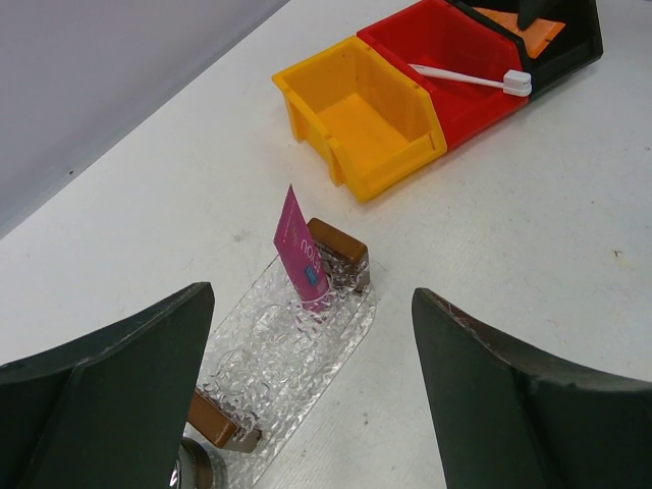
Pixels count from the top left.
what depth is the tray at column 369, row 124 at 511 mm
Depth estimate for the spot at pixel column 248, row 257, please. 442 mm
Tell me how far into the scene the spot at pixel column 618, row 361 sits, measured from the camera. 344 mm
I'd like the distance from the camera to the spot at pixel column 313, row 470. 334 mm
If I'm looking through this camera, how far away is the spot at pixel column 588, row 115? 477 mm
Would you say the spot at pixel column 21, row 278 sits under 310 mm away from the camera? no
